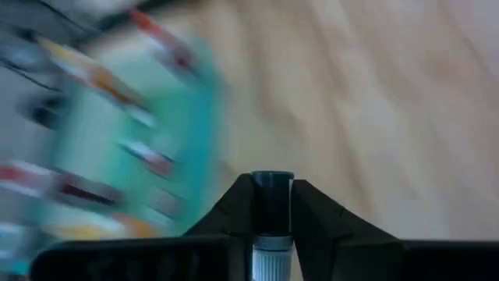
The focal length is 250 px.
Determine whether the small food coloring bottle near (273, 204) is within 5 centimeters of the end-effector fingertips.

Yes

